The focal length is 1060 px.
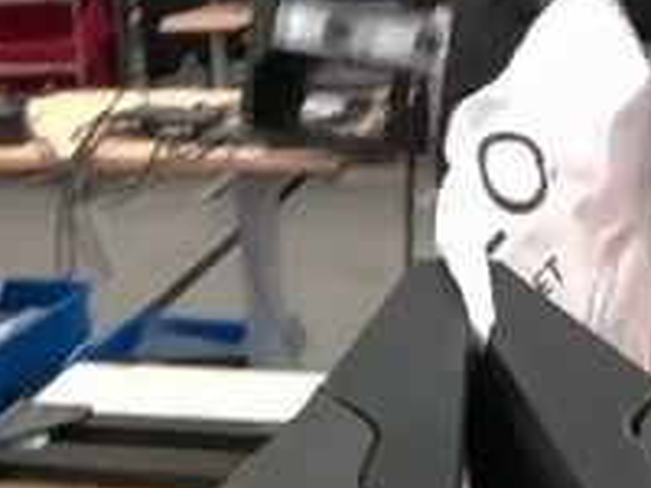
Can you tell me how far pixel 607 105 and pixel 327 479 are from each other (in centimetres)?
7.2

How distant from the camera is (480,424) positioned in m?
0.088

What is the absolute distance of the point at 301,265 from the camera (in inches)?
134.97

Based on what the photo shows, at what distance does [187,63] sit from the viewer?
468.5cm

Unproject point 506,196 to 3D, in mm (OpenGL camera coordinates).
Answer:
(20, 5, -116)

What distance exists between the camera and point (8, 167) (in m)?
2.068

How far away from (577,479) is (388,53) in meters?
0.167

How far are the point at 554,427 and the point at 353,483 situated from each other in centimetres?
1.5

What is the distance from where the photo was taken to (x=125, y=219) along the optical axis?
12.976 feet

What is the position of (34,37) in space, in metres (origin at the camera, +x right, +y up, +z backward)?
(-1.320, 0.944, -4.769)

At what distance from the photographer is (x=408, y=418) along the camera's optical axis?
7.2cm

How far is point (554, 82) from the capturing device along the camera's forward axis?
12.1cm

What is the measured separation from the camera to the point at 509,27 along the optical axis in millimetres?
193

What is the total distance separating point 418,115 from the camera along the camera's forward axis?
22.8cm

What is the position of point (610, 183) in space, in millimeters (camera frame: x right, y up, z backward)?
(33, 7, -120)
